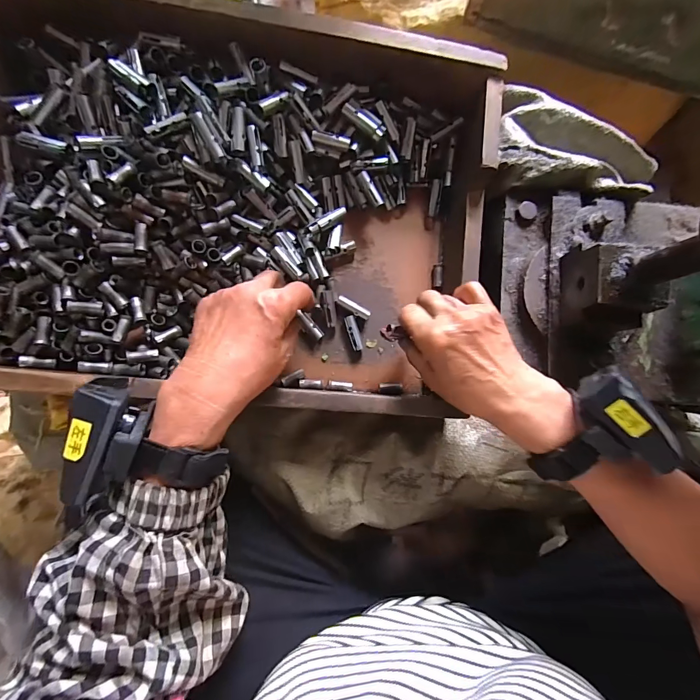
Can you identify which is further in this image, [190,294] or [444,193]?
[444,193]

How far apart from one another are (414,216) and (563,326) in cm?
19.0

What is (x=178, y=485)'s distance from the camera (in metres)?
0.243

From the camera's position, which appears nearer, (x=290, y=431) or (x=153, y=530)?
(x=153, y=530)

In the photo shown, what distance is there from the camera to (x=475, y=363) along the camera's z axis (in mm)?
285

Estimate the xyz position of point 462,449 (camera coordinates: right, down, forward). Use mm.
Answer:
(116, 103, 379)

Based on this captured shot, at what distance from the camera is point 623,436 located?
0.241 meters

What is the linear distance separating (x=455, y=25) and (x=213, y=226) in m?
0.399

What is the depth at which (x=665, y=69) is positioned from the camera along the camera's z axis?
1.404ft

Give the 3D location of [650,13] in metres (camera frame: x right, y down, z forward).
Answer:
(0.302, -0.338, 0.369)

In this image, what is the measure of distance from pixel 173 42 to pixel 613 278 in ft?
1.375

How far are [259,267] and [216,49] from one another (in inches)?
7.55

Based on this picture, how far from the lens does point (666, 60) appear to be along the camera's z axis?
418mm

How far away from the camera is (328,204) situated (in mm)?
380

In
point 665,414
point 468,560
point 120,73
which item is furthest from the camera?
point 468,560

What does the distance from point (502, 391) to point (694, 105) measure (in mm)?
565

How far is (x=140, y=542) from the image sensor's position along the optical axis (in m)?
0.234

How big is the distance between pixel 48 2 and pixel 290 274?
29.1cm

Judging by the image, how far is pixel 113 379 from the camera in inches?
11.50

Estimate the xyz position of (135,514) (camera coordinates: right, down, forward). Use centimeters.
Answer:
(-13.9, 10.6, 23.7)

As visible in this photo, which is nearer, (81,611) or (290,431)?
(81,611)

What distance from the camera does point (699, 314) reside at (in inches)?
13.82

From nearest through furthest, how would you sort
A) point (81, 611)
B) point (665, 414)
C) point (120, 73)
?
point (81, 611) < point (120, 73) < point (665, 414)
